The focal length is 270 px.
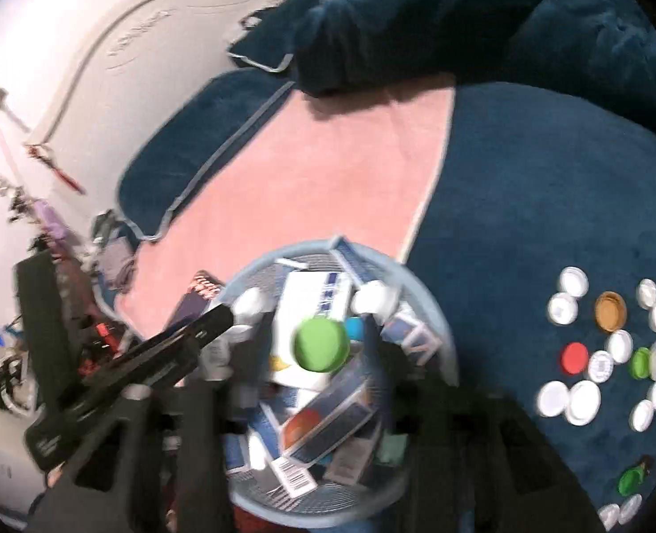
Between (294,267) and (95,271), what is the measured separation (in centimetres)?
82.1

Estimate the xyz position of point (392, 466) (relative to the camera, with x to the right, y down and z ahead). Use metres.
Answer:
(0.043, 0.129, 0.139)

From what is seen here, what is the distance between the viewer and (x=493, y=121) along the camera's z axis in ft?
1.059

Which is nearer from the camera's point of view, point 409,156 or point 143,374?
point 143,374

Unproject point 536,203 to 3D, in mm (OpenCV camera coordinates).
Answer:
(246, -71, 244)

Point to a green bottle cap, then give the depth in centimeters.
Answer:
(321, 344), 11.3 centimeters

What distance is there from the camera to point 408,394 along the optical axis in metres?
0.074

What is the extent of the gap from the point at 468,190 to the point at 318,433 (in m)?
0.305

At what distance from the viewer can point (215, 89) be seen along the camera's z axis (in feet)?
2.177

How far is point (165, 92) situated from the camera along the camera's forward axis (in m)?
0.653

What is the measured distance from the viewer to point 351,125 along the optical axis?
461 millimetres

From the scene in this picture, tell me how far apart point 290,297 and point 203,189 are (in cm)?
42.6

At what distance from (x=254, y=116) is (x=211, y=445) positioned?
71.8 centimetres

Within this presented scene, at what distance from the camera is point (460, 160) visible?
32.3 centimetres

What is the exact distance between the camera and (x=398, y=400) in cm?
7.2

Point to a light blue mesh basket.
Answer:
[428,320]

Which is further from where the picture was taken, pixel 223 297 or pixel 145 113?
pixel 145 113

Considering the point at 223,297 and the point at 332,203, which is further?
the point at 332,203

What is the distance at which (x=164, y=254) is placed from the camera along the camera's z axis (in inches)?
18.89
